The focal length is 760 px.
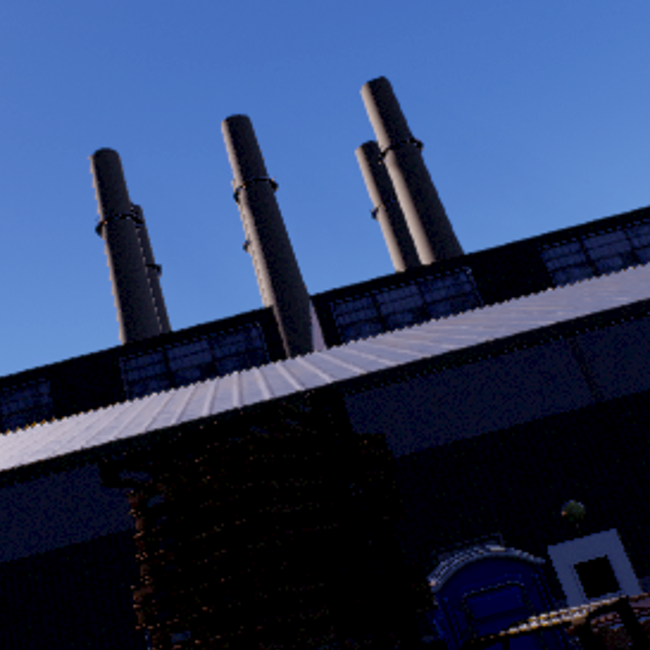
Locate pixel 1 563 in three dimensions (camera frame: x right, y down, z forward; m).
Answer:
(-6.93, 5.07, 15.64)

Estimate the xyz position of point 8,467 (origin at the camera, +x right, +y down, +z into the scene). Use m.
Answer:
(-4.56, 2.05, 10.49)

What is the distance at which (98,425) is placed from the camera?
526 inches

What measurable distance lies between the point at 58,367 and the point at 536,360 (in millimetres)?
12345

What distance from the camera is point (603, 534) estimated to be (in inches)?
641

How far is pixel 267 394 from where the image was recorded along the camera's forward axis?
11.5 meters

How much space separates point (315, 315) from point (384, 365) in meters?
9.82

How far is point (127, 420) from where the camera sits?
42.4ft

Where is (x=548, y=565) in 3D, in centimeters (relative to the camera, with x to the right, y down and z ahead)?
(437, 482, 1595)

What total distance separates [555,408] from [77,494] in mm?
10547

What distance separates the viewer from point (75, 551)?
1577 centimetres

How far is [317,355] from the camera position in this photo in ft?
53.3

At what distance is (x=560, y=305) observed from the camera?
13694 millimetres

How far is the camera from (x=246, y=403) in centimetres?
1102

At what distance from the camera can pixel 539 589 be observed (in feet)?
34.1
